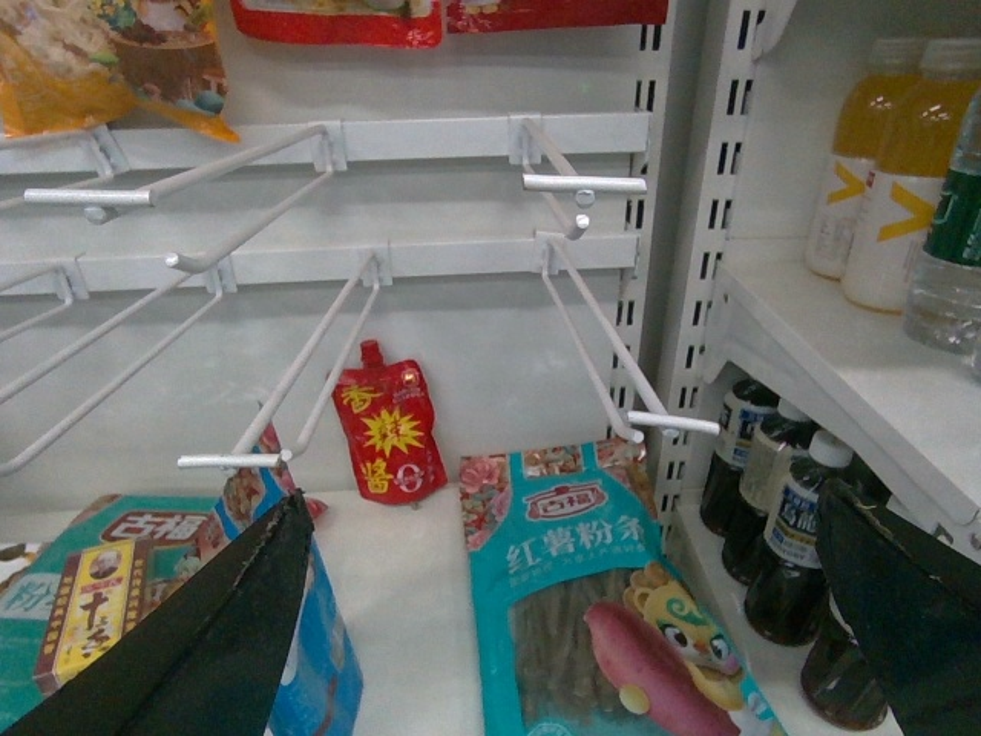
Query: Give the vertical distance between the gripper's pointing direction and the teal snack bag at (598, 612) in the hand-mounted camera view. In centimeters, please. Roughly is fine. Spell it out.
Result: thirty-two centimetres down
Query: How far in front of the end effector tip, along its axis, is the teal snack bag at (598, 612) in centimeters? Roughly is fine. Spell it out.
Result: twenty-four centimetres
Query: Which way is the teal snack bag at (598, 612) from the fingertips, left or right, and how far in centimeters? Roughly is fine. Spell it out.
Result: six centimetres right
